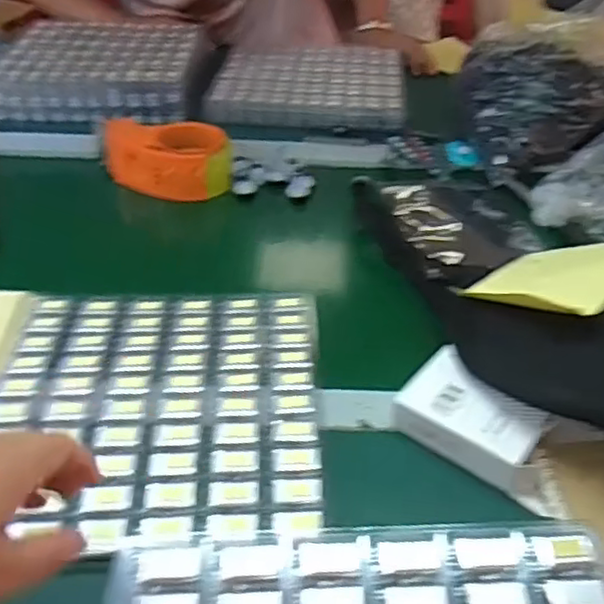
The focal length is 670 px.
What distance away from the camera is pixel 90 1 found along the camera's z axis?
45.91 inches

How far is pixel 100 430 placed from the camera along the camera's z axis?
496mm

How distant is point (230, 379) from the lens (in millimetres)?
536

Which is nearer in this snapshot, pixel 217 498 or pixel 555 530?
pixel 555 530

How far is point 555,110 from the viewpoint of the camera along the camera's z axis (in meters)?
0.781

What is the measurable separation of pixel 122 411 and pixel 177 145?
368 mm

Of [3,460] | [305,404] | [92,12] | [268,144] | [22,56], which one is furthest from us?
[92,12]

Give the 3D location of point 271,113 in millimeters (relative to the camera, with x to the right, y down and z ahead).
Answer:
(-41, -252, 906)

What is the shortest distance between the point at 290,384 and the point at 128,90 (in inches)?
21.22

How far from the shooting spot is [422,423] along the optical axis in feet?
1.603

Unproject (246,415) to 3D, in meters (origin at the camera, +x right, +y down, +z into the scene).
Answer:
(-0.042, 0.086, 0.507)

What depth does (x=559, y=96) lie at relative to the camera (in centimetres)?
77.7

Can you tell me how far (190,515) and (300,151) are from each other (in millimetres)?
511

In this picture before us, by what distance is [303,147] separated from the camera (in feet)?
2.742

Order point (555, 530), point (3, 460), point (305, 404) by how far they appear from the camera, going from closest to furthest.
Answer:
point (3, 460)
point (555, 530)
point (305, 404)

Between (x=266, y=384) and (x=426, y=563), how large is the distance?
8.18 inches

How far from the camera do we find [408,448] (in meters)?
0.490

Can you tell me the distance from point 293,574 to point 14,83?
77.4 centimetres

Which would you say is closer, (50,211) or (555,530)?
(555,530)

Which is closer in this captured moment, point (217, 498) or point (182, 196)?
point (217, 498)

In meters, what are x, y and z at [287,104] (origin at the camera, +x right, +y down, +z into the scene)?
(-0.019, -0.266, 0.914)

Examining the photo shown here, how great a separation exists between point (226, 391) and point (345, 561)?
19.7cm

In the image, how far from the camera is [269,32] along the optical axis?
3.767 feet
